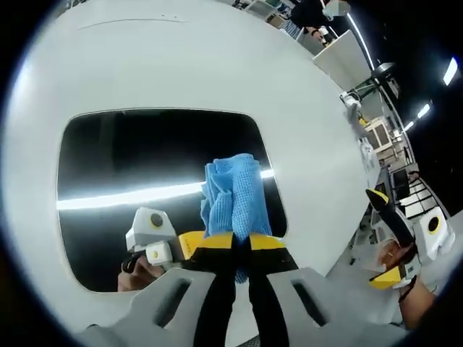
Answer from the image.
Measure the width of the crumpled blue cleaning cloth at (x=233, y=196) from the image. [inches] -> 2.2 in
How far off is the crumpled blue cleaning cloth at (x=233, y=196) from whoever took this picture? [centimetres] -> 12.8 cm
